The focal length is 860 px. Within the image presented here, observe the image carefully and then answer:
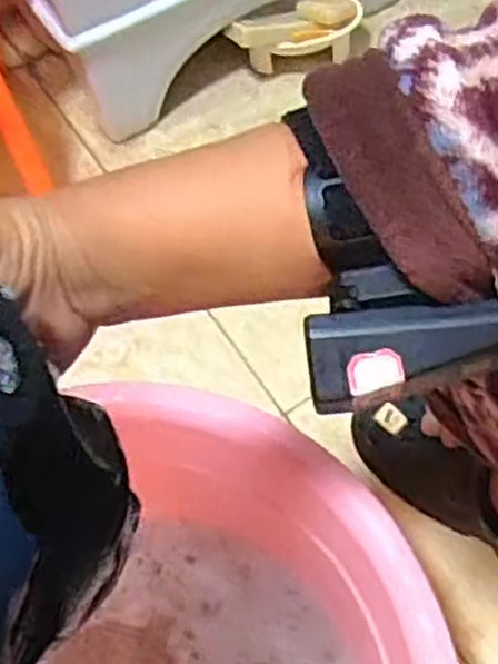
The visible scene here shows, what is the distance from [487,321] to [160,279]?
0.390 ft

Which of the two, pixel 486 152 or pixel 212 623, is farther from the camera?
pixel 212 623

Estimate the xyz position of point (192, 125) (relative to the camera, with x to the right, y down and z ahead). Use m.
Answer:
(-0.074, -0.269, 1.104)

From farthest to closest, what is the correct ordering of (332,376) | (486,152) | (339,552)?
1. (339,552)
2. (332,376)
3. (486,152)

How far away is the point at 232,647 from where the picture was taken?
2.380 feet

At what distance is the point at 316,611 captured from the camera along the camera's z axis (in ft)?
2.373

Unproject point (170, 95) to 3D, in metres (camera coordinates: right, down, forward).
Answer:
(-0.101, -0.304, 1.087)

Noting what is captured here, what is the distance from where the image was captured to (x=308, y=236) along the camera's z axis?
0.298 meters

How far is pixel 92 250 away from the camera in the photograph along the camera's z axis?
0.313 m

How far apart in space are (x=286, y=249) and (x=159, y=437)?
16.22 inches

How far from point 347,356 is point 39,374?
102 mm

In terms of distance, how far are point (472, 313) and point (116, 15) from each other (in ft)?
2.483

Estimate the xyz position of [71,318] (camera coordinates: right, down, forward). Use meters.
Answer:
(-0.065, -0.006, 0.328)

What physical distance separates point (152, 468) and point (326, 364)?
1.436ft

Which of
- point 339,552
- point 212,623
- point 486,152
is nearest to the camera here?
point 486,152

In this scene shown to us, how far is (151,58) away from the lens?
101.5 centimetres

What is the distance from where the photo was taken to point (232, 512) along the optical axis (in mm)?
735

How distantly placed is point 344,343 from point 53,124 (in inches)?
36.64

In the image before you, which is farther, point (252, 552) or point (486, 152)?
point (252, 552)

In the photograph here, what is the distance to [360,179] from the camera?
0.276 m

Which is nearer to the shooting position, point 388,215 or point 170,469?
point 388,215

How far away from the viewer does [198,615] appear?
0.742m

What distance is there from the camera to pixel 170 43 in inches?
39.88
